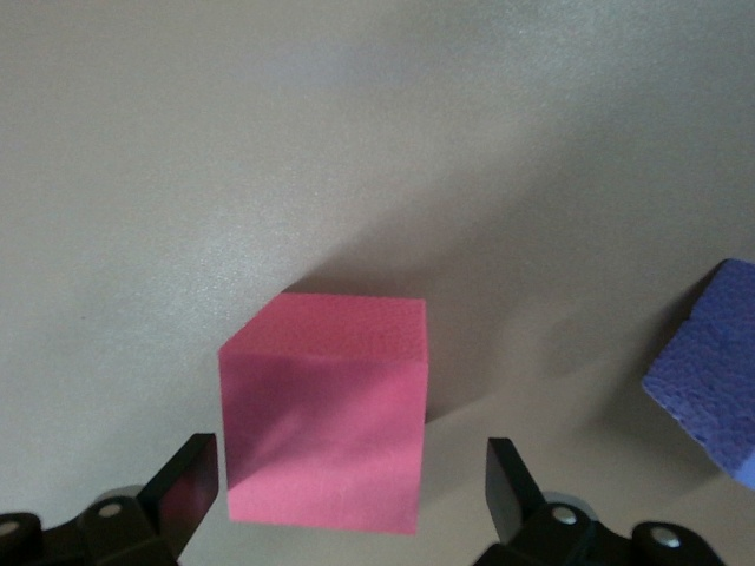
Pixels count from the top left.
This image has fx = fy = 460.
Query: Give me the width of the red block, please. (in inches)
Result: I'd put it at 2.3 inches.
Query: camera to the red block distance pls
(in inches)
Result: It's 5.2 inches away.
